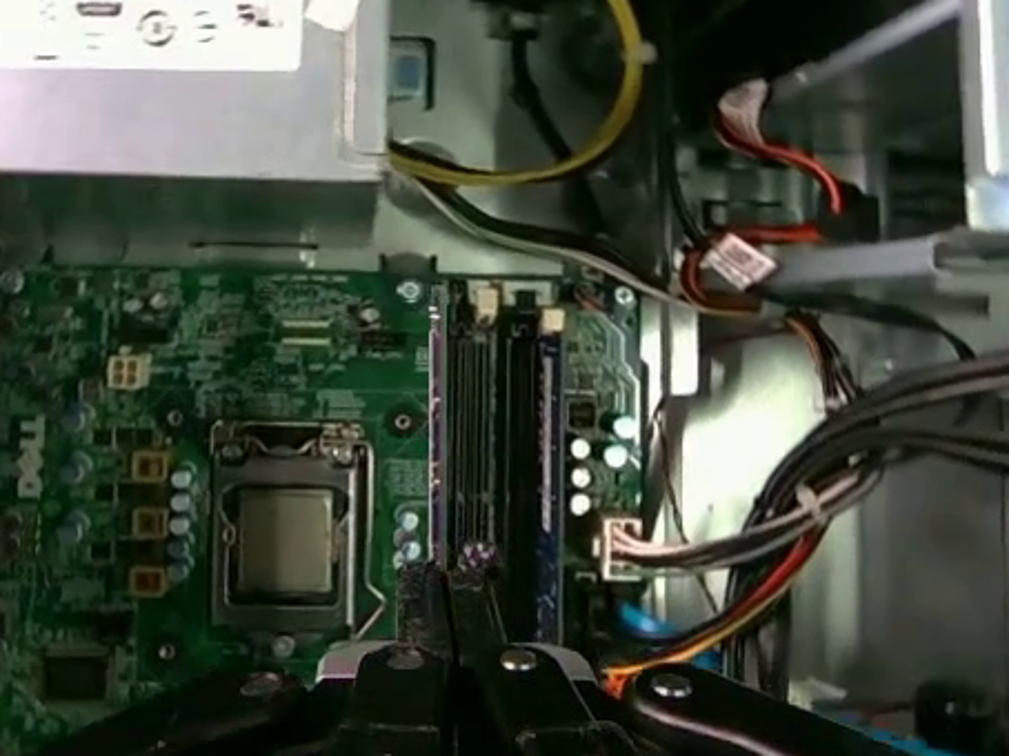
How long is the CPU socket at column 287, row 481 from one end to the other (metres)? 0.066 m
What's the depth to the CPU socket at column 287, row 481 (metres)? 0.284 m
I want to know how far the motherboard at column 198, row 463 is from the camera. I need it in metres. 0.289 m
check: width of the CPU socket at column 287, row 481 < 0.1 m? yes
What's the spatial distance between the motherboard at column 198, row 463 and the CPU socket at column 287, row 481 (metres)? 0.030 m
